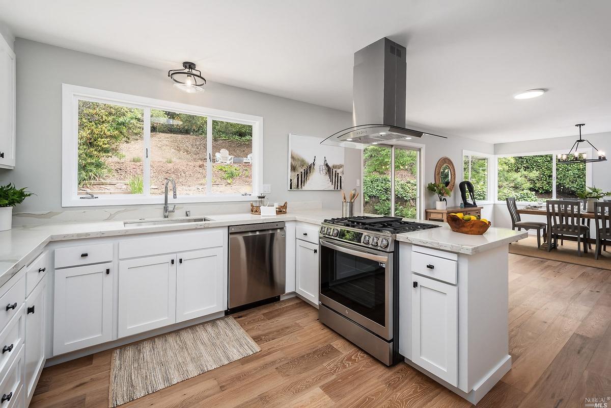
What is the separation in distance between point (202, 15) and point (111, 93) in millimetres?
1288

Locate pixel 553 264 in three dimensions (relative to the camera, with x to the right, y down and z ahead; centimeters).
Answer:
(382, 94, 434)

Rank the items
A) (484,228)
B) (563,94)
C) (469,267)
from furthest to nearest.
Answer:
(563,94) > (484,228) > (469,267)

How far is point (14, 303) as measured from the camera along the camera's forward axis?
1.21 meters

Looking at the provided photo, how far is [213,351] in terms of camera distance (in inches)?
83.6

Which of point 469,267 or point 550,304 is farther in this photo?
point 550,304

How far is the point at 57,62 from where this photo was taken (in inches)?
94.9

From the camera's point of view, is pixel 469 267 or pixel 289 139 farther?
pixel 289 139

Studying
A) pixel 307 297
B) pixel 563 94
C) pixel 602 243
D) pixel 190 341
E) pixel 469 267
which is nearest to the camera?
pixel 469 267

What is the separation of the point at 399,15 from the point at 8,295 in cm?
262

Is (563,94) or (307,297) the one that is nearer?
(307,297)

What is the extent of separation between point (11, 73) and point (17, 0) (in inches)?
23.4

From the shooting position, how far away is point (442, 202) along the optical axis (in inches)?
225

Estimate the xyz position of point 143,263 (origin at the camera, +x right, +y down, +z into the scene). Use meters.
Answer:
(-1.25, 0.46, 2.18)

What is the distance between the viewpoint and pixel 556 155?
661cm

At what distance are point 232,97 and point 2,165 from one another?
6.86 ft

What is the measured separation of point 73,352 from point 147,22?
2430 mm

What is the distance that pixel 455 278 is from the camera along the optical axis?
1.56 meters

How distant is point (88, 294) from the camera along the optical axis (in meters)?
1.98

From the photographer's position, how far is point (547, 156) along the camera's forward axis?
677 centimetres

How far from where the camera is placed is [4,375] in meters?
1.08

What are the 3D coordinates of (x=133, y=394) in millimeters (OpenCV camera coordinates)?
(-1023, 1129, 1675)

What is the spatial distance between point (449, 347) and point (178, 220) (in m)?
2.52
